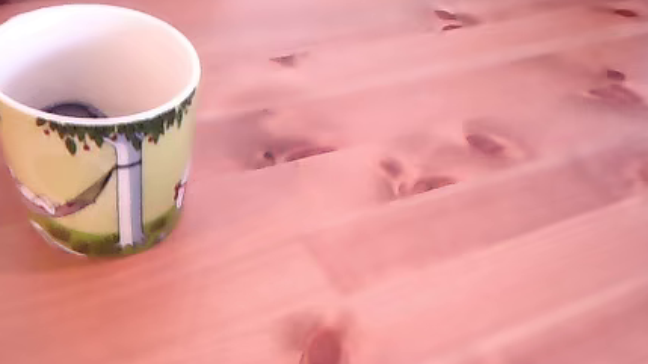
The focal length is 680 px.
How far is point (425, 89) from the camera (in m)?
0.443
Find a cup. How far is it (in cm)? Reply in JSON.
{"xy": [92, 124], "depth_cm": 24.5}
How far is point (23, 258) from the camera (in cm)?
30.0
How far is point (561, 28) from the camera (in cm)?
53.0
